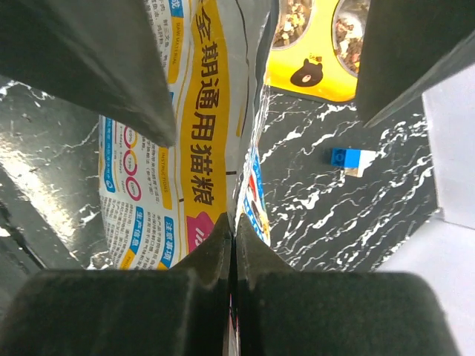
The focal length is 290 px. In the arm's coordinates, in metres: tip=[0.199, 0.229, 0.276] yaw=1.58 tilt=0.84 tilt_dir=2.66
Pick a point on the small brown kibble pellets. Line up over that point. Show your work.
Small brown kibble pellets: pixel (291, 25)
Where the gripper would land: (143, 169)
Error right in the image ~ 0.197 m
Error up in the image ~ 0.194 m
Image right, in the arm's axes = (cos(yaw), sin(yaw)) = (cos(1.58), sin(1.58)) = (-0.009, 1.000)
Image up, in the arm's axes = (-sin(yaw), cos(yaw)) = (-1.000, -0.009)
Move = error right * image right + error up * image up = 0.197 * (-0.009, 1.000) + 0.194 * (-1.000, -0.009) = (-0.196, 0.195) m
Target = tip + move = (0.199, 0.229) + (-0.196, 0.195) = (0.003, 0.424) m
Length of the move = sqrt((-0.196)**2 + 0.195**2) = 0.276 m
Lined up already (within 0.02 m)? 0.276 >= 0.02, so no
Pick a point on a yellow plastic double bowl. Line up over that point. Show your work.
Yellow plastic double bowl: pixel (334, 88)
Where the gripper would land: (143, 169)
Error right in the image ~ 0.294 m
Error up in the image ~ 0.119 m
Image right, in the arm's axes = (cos(yaw), sin(yaw)) = (cos(1.58), sin(1.58)) = (-0.009, 1.000)
Image up, in the arm's axes = (-sin(yaw), cos(yaw)) = (-1.000, -0.009)
Move = error right * image right + error up * image up = 0.294 * (-0.009, 1.000) + 0.119 * (-1.000, -0.009) = (-0.122, 0.293) m
Target = tip + move = (0.199, 0.229) + (-0.122, 0.293) = (0.077, 0.522) m
Length of the move = sqrt((-0.122)**2 + 0.293**2) = 0.317 m
Lined up already (within 0.02 m)? 0.317 >= 0.02, so no
